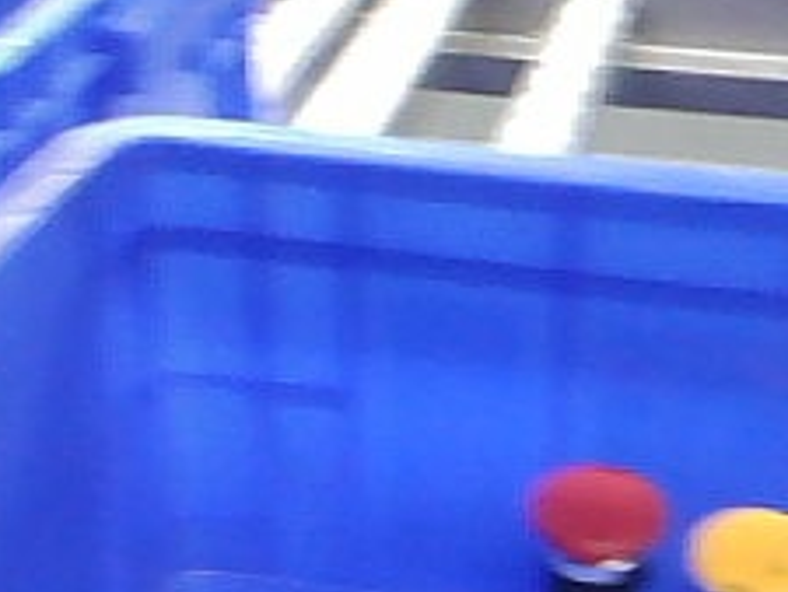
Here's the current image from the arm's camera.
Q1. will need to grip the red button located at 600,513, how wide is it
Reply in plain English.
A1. To fit around the red button located at 600,513, the fingers should spread 3.7 centimeters.

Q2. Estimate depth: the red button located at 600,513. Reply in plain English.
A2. The estimated depth of the red button located at 600,513 from the camera is 45.4 centimeters.

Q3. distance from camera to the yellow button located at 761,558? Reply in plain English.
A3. Measured from the camera, the yellow button located at 761,558 is 44.0 centimeters away.

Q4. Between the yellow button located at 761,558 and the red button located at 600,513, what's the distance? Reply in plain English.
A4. In the real scene, the yellow button located at 761,558 and the red button located at 600,513 are separated by 4.4 centimeters, point to point.

